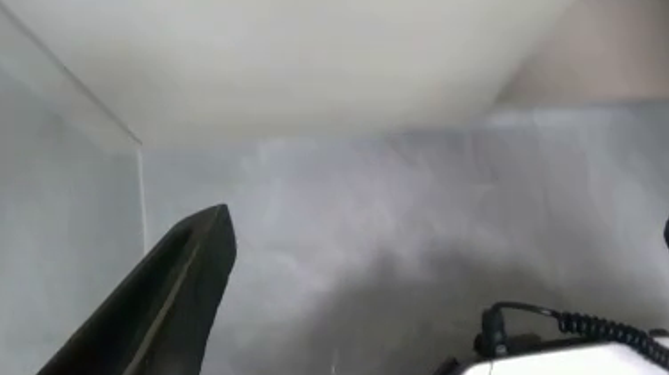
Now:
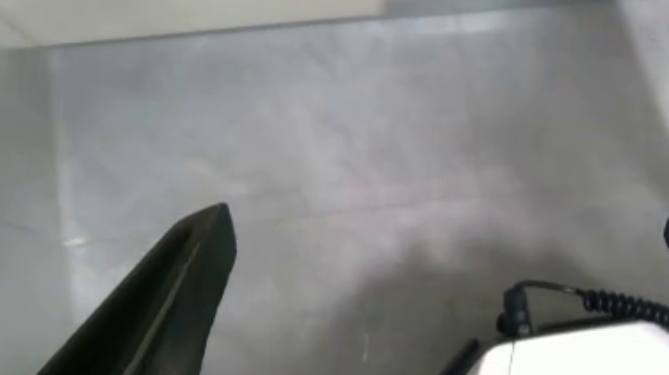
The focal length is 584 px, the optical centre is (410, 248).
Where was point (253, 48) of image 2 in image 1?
[342, 144]
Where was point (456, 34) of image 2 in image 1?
[530, 134]
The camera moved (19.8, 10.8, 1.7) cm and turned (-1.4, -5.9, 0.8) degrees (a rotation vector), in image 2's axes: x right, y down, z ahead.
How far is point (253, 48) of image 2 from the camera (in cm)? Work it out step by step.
Match in image 1: (342, 144)
Lens distortion: small
Without the rotation = (342, 144) rotated by (1.4, 5.9, -0.8) degrees = (401, 130)
Parallax in x = 401 - 253 = 148 px
Pixels from centre = 401 - 410 = -9 px
Depth = (focal length · move right - pixels from centre · move ahead) / parallax = (584 · 19.8 - (-9) · 1.7) / 148 = (11563.2 - (-15.3)) / 148 = 11578.5 / 148 = 78.2 cm
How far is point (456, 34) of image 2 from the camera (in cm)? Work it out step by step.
Match in image 1: (530, 134)
Lens distortion: small
Without the rotation = (530, 134) rotated by (1.4, 5.9, -0.8) degrees = (593, 114)
Parallax in x = 593 - 456 = 137 px
Pixels from centre = 593 - 410 = 183 px
Depth = (focal length · move right - pixels from centre · move ahead) / parallax = (584 · 19.8 - 183 · 1.7) / 137 = (11563.2 - 311.1) / 137 = 11252.1 / 137 = 82.1 cm
